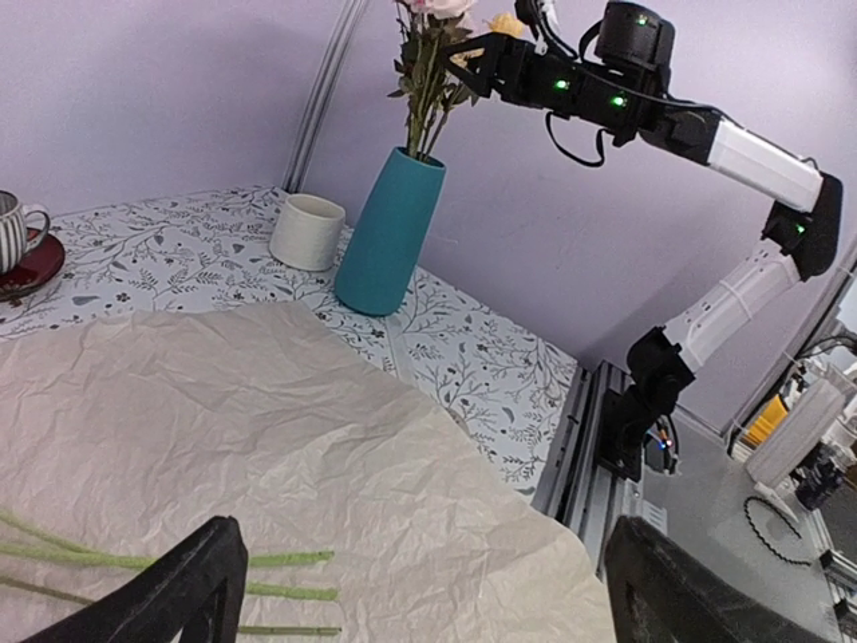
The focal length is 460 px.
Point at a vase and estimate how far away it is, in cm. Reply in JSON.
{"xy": [379, 261], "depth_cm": 56.6}
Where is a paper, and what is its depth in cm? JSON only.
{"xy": [156, 422], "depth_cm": 32.2}
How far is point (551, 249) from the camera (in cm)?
76.8
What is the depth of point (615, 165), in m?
0.680
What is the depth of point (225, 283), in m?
0.536
